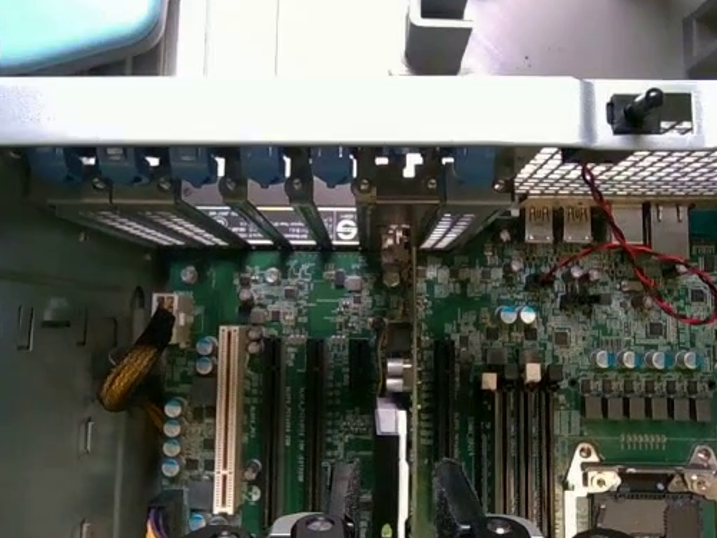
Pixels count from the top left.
How far back from the lens is the gpu at pixel column 391, row 470 (cm)?
19.9 cm
Tell me how far into the scene the point at column 639, row 149 sits, measured from the camera. Use cm.
13.1 cm
Does the point at column 5, row 531 or the point at column 561, row 27 sit farther from the camera?
the point at column 561, row 27
